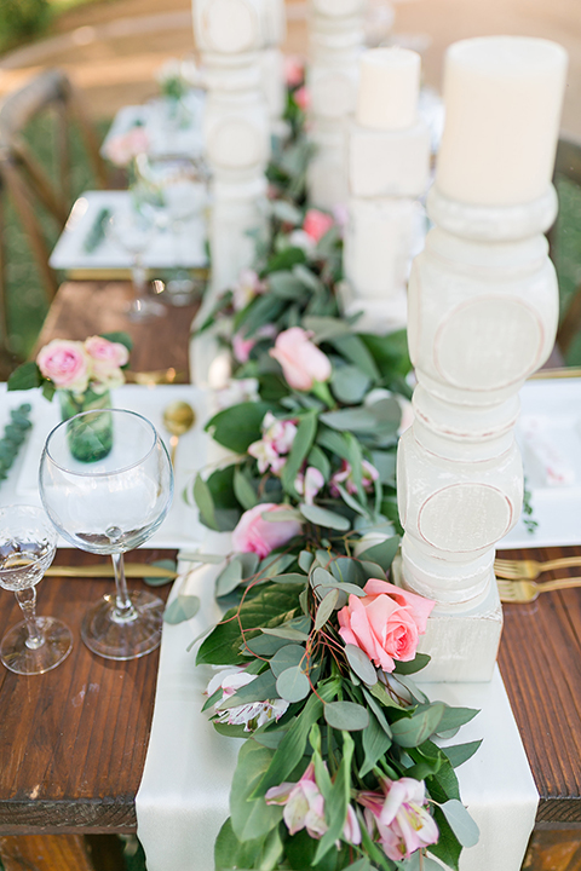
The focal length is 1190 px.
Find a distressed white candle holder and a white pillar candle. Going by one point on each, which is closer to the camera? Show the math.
Distressed white candle holder: pixel (471, 413), depth ≈ 83.1 cm
White pillar candle: pixel (500, 119), depth ≈ 73.5 cm
Depths: 73.5 < 83.1
Closer: white pillar candle
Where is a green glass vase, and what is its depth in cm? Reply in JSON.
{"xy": [90, 426], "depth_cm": 104.0}
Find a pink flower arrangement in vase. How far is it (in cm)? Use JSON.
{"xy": [80, 385], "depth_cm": 113.7}
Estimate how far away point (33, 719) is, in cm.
96.7
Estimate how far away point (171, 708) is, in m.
0.97
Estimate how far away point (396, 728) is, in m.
0.88
